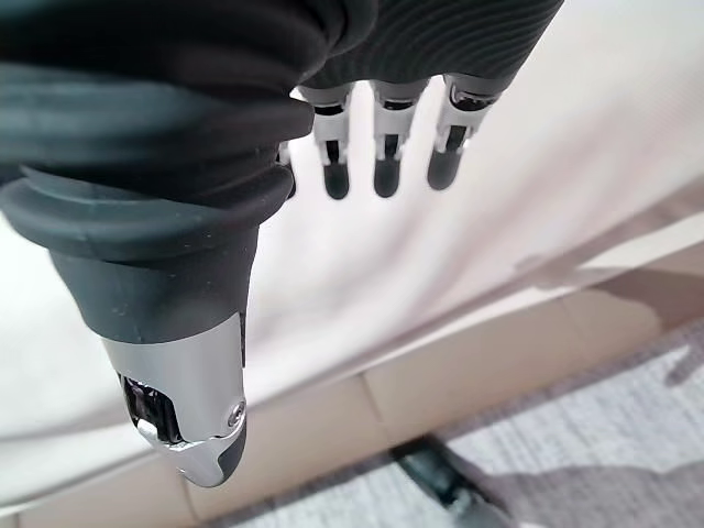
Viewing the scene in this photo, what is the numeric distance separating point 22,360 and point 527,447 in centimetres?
59.7

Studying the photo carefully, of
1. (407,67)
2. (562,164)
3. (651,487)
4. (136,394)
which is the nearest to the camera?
(136,394)

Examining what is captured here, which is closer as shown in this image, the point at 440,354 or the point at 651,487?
the point at 440,354

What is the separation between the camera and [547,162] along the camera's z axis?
0.242 metres

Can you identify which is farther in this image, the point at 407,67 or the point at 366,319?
the point at 366,319

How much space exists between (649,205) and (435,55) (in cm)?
31.0

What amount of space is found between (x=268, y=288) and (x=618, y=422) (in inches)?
21.96

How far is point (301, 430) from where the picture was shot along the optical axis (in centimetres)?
35.1

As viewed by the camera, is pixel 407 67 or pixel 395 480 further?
pixel 395 480

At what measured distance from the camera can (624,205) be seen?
27.5cm

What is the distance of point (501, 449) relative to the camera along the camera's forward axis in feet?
1.689

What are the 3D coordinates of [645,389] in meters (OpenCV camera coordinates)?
(0.454, 0.159, 0.511)

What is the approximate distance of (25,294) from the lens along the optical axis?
0.778 ft

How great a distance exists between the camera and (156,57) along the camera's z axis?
0.040m

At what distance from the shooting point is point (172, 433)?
0.067m

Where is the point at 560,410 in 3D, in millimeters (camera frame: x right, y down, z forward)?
(333, 192, 520)

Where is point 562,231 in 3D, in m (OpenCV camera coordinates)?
(0.177, -0.040, 0.274)

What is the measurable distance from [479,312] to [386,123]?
249 millimetres

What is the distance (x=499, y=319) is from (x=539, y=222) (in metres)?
0.107

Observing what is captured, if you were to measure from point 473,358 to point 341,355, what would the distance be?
0.135 m

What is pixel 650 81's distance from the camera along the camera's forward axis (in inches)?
9.05

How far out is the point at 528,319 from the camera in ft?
1.090

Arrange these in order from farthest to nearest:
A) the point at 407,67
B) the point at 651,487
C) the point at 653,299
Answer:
the point at 651,487, the point at 653,299, the point at 407,67
